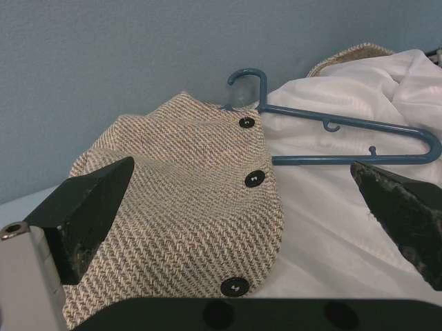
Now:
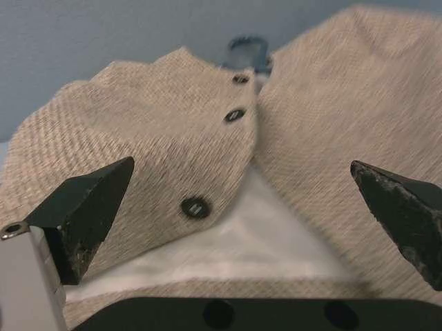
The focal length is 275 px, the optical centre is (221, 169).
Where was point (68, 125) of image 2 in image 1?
hidden
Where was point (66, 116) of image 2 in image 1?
hidden
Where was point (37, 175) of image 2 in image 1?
hidden
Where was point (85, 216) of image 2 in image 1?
on the gripper
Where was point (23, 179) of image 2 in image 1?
hidden
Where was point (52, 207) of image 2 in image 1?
on the gripper
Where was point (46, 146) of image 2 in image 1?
hidden
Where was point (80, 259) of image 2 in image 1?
on the gripper
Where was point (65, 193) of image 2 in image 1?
on the gripper
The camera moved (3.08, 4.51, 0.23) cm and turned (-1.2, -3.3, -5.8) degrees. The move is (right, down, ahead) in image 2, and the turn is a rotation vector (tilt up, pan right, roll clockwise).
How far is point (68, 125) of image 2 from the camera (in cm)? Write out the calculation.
In image 1: hidden, so can't triangulate
Estimated depth ≈ 17.5 cm
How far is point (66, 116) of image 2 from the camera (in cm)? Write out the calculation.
In image 1: hidden, so can't triangulate
Estimated depth ≈ 18.0 cm
